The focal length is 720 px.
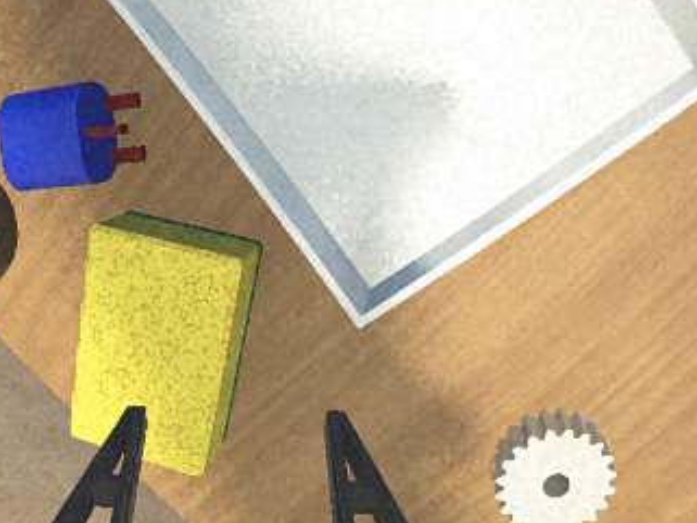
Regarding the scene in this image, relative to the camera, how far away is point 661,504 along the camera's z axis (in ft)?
0.96

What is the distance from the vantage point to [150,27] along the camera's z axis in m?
0.24

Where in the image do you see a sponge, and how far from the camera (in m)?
(163, 335), 0.265 m

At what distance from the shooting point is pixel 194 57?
0.881 ft

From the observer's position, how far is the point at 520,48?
257 millimetres

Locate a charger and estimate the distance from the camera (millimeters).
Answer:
(64, 135), 252 millimeters

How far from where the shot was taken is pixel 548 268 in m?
0.28

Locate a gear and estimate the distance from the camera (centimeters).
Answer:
(543, 456), 27.2 centimeters

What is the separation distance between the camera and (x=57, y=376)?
315 millimetres

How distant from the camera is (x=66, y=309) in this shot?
30.7 cm

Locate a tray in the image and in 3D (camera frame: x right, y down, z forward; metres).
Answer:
(400, 16), at (0.022, -0.092, 0.260)
